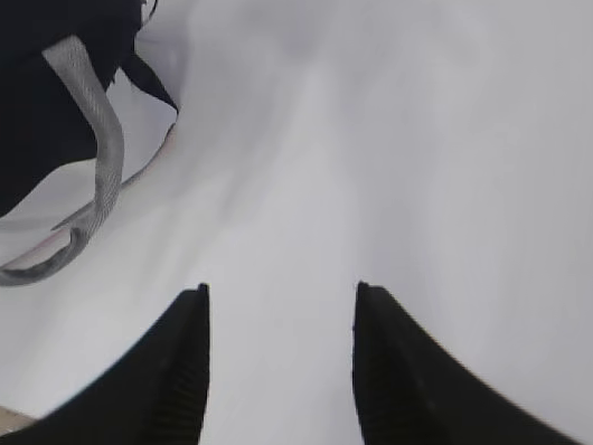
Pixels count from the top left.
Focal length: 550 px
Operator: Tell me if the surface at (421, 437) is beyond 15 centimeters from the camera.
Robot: no
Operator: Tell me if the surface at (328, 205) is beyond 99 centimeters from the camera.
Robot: no
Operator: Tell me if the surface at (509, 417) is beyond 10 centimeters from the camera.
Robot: no
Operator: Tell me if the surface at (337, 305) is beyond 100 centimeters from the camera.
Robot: no
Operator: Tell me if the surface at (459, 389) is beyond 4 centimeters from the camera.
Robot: yes
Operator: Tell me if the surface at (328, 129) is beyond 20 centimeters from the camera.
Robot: yes
